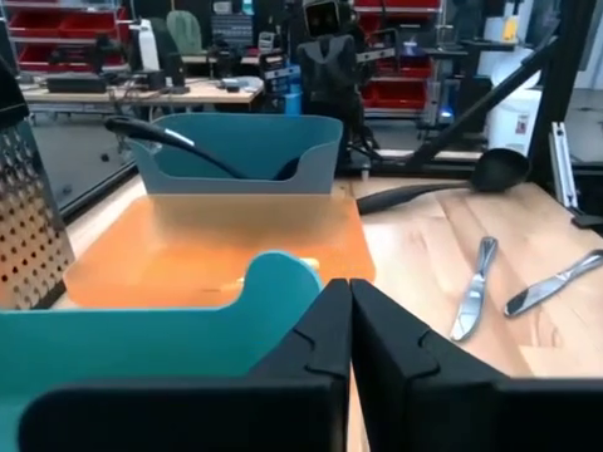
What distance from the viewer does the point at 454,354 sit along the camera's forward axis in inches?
2.53

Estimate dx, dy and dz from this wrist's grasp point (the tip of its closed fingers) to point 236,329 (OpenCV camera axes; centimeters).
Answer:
(-5.4, 4.6, 15.0)

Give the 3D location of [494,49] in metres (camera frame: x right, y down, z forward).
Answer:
(1.688, -1.544, 3.499)

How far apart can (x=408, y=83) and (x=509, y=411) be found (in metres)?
4.361

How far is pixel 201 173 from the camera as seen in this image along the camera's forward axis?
63.0cm

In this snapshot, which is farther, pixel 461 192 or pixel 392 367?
pixel 461 192

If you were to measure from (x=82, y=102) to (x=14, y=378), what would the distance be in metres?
2.178

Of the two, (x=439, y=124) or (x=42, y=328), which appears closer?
(x=42, y=328)

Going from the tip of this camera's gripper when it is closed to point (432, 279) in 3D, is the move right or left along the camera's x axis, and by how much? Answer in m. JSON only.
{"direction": "right", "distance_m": 0.131}

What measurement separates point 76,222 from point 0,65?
10.08 inches

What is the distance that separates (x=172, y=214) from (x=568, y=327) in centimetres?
44.0

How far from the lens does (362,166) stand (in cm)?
73.9

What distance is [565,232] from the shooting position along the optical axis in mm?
545

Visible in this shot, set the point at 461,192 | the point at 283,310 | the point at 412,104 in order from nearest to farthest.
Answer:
the point at 283,310 → the point at 461,192 → the point at 412,104

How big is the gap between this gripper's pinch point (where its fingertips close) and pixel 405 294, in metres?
0.327

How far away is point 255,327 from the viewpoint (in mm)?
258

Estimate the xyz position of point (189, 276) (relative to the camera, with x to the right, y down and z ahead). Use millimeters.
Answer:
(-122, 55, 445)

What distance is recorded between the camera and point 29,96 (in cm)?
209.9

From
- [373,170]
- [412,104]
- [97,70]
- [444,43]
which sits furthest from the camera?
[412,104]

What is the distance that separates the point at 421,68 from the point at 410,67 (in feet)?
0.358

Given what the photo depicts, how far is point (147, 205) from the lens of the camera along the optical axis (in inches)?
19.20

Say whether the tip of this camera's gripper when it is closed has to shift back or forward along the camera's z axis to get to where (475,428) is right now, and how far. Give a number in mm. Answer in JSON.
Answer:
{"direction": "back", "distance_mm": 71}

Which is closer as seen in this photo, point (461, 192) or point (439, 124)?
point (461, 192)

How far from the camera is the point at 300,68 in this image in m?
0.532

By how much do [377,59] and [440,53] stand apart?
348.6 cm

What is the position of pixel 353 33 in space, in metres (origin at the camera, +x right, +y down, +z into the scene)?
(0.070, -0.259, 0.545)

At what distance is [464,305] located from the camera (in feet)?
1.302
